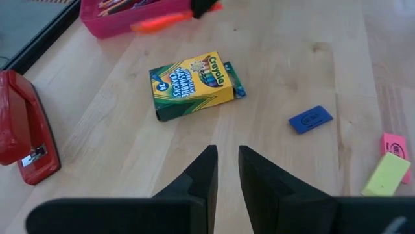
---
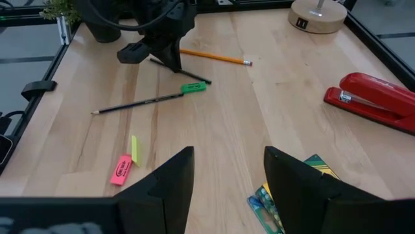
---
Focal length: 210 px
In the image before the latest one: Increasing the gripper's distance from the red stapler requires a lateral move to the right.
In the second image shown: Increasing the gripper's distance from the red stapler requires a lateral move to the left.
